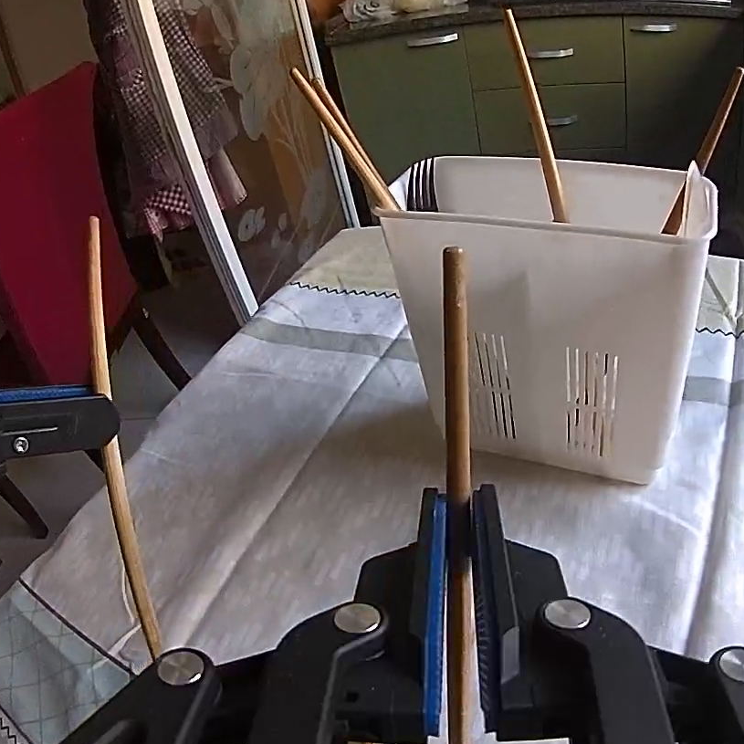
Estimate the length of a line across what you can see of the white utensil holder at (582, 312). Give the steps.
Physical size ≈ 13.3 cm
Edge pixels: (395, 271), (694, 332)
Size in the image = √((694 − 395)² + (332 − 271)²) = 305 px
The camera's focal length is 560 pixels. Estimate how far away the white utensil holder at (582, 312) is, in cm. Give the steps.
Depth = focal length × physical size ÷ size in the image = 560 × 13.3 ÷ 305 = 24.4 cm
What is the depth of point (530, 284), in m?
0.227
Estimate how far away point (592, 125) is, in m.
1.592
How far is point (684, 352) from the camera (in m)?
0.224
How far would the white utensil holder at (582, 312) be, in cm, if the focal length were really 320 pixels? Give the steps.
Depth = focal length × physical size ÷ size in the image = 320 × 13.3 ÷ 305 = 14.0 cm
